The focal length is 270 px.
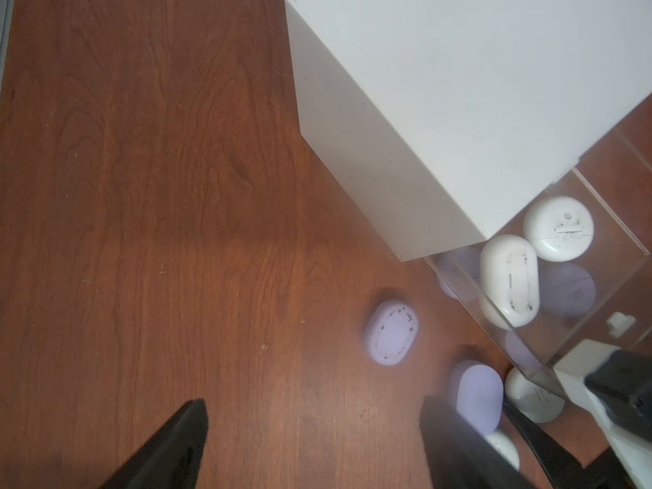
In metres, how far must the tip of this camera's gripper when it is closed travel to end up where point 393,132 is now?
0.13

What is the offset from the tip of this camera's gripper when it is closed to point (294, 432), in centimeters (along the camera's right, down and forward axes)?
(-2.8, 12.2, 17.1)

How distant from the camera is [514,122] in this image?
0.15 metres

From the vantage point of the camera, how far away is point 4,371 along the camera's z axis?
26.4cm

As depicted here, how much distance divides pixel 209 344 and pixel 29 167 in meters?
0.27

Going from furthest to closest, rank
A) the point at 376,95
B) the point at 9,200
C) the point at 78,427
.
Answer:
the point at 9,200, the point at 78,427, the point at 376,95

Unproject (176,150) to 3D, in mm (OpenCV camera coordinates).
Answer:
(-161, -94, 290)

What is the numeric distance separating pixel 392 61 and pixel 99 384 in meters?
0.36

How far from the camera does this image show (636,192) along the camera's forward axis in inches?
11.63

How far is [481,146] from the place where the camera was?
0.15 m

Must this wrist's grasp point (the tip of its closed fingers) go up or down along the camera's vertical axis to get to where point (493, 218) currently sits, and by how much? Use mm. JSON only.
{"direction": "up", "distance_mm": 64}

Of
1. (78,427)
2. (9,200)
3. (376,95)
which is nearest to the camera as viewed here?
(376,95)

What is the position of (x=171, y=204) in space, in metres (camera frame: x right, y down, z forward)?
(-0.164, -0.040, 0.284)

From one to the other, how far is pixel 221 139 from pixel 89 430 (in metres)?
0.31

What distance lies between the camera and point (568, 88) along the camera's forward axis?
0.15m

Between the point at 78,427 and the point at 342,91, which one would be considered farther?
the point at 78,427

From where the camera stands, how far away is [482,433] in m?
0.25

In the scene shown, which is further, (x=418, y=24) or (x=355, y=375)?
(x=355, y=375)

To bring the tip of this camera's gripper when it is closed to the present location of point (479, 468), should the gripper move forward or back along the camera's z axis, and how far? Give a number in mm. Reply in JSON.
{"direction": "back", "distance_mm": 30}

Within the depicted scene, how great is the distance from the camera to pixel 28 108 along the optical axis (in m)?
0.29

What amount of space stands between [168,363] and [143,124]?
238 mm

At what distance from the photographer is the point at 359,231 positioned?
287mm

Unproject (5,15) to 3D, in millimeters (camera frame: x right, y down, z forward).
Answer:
(-364, -244, 301)

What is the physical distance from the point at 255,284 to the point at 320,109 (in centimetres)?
16.6

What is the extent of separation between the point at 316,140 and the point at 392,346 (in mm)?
194

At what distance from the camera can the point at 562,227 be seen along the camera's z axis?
0.22 meters
